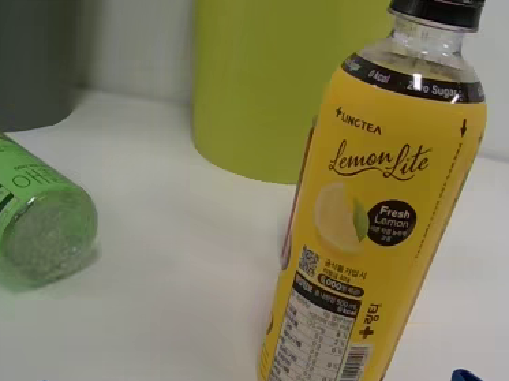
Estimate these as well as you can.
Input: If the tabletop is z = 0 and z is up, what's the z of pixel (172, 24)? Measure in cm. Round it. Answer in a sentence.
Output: It's 9 cm up.
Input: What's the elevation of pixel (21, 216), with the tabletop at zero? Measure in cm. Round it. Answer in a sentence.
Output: It's 5 cm up.
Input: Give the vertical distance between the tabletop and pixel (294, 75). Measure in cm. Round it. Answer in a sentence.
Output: Its height is 10 cm.
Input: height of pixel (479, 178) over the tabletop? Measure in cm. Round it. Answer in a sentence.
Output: Its height is 0 cm.
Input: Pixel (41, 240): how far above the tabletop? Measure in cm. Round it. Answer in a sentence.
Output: It's 3 cm up.
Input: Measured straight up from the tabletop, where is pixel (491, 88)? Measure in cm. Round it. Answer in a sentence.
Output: Its height is 8 cm.
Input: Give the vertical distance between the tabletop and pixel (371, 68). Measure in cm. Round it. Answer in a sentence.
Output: It's 17 cm up.
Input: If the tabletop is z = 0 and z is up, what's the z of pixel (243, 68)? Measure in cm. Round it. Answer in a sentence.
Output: It's 10 cm up.
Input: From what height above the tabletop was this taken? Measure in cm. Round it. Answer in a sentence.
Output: The camera is at 21 cm.
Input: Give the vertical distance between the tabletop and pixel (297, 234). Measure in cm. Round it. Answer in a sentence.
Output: It's 9 cm up.
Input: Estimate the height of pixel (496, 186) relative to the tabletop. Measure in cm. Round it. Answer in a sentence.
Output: It's 0 cm up.
